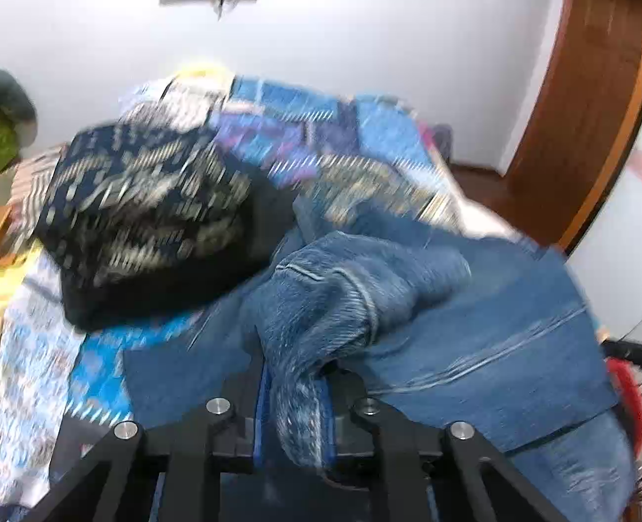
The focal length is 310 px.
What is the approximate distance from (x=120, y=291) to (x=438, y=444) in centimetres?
27.2

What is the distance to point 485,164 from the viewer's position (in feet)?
6.507

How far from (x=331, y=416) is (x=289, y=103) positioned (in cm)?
68.1

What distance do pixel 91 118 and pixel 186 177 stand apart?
1365 millimetres

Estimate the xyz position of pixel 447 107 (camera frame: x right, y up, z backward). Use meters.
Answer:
(0.775, 0.918, -1.551)

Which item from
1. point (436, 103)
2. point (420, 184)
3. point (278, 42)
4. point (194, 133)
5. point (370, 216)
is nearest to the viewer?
point (370, 216)

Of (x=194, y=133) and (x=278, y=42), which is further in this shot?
(x=278, y=42)

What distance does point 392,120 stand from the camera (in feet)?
2.293

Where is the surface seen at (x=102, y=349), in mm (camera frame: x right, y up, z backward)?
(-223, -90, -242)

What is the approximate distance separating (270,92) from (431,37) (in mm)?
1190

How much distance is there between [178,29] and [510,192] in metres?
2.317

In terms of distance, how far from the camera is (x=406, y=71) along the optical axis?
4.363 ft

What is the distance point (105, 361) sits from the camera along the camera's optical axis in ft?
0.767

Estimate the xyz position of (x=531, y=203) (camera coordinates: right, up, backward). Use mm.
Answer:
(1526, 422, -1775)

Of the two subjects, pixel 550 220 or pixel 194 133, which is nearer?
pixel 194 133

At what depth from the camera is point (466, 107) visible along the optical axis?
1.578 m

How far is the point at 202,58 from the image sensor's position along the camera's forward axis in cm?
102.9

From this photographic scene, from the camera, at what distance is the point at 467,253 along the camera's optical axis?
0.300 m

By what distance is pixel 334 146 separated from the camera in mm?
577

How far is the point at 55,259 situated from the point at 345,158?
383 mm

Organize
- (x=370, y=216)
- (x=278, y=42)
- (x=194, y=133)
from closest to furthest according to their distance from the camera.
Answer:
(x=370, y=216)
(x=194, y=133)
(x=278, y=42)

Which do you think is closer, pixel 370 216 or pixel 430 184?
pixel 370 216

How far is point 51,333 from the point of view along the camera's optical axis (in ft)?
0.764
